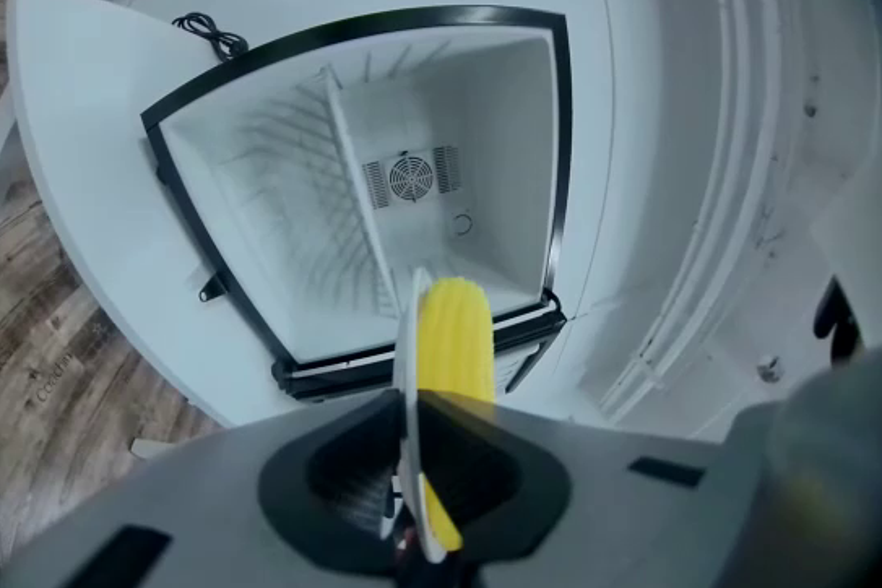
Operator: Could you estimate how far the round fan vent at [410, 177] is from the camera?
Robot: roughly 0.439 m
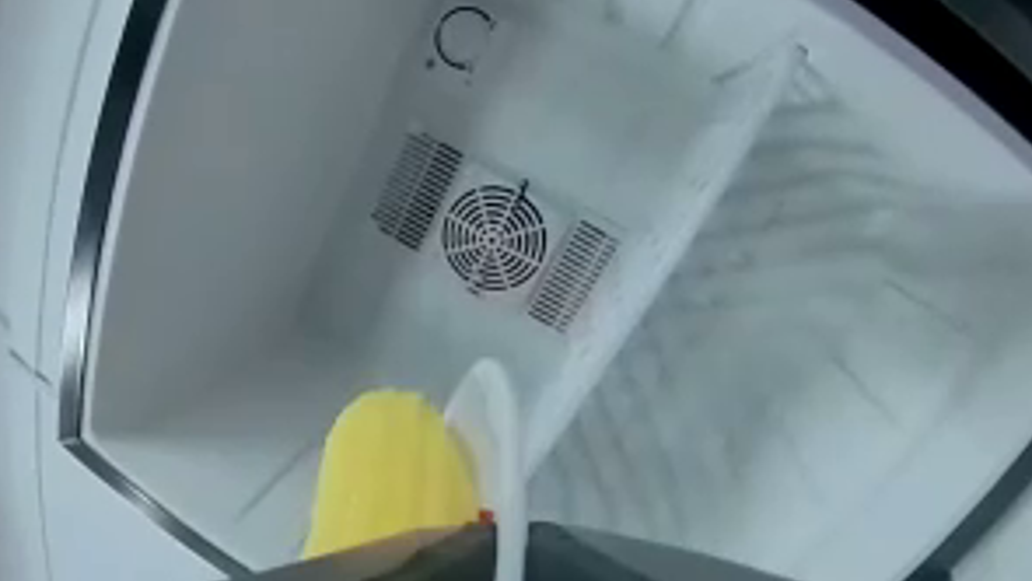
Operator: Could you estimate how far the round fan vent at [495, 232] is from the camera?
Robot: roughly 0.401 m
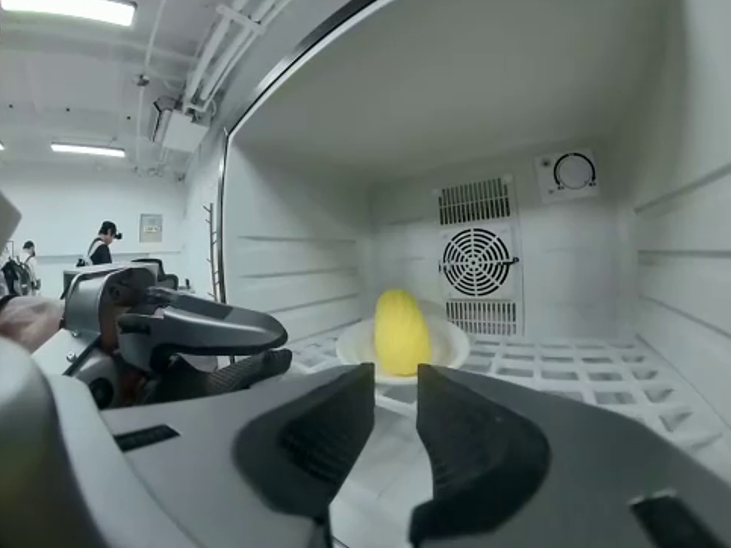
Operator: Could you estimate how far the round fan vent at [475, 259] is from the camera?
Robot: roughly 0.266 m
